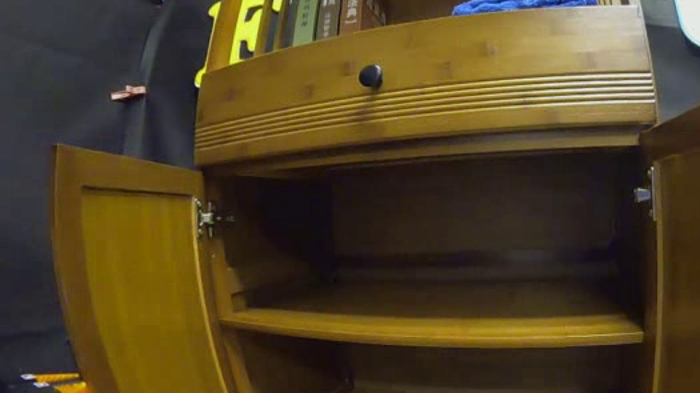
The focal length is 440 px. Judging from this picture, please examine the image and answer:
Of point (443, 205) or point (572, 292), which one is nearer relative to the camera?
point (572, 292)

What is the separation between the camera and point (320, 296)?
681mm

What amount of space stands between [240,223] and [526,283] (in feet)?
1.522

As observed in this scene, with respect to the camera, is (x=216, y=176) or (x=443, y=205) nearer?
(x=216, y=176)

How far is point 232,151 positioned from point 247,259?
0.199 meters

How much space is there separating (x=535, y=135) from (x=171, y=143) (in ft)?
3.167

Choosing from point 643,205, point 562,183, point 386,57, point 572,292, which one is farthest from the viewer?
point 562,183

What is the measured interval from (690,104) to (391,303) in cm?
82.9

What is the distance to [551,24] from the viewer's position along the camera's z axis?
1.171 ft

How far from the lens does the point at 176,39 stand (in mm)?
1103

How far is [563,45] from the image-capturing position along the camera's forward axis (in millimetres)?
350

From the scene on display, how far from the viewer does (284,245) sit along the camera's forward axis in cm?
70.4

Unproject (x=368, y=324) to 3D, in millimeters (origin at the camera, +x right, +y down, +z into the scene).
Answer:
(16, 173, 498)

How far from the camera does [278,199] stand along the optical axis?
0.701 metres

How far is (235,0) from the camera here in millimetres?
566

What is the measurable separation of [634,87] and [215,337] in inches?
23.14

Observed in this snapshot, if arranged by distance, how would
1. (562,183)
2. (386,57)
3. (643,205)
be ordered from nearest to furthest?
(643,205), (386,57), (562,183)

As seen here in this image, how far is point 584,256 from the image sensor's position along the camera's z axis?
2.179 feet

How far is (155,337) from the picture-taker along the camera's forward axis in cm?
43.6

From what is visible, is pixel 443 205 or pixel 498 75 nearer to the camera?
pixel 498 75

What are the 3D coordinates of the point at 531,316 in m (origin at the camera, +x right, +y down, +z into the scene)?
(0.207, 0.163, 0.452)

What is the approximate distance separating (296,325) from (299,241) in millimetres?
253

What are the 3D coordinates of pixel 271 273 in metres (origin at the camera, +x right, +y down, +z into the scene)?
(-0.130, 0.133, 0.666)
